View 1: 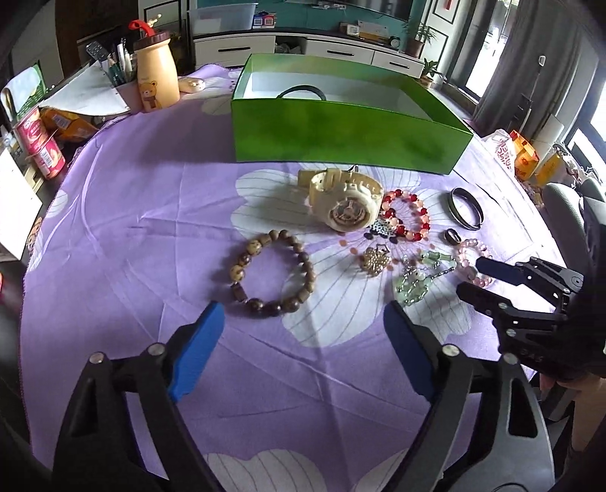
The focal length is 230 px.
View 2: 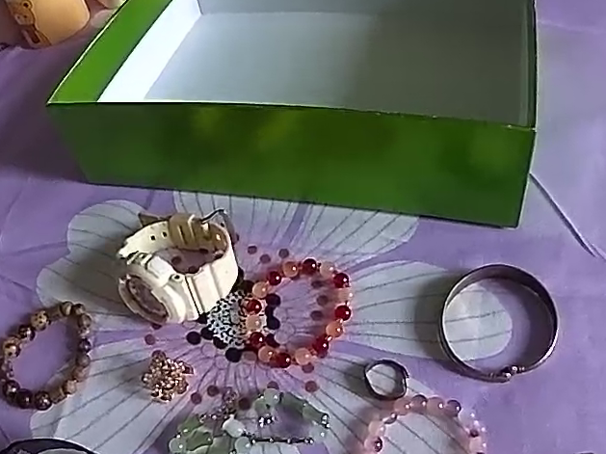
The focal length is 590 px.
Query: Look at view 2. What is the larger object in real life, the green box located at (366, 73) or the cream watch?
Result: the green box
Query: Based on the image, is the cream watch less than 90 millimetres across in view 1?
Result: yes
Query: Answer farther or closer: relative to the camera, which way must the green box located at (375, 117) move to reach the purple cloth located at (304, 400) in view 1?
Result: closer
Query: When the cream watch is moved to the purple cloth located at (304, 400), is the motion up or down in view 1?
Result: down
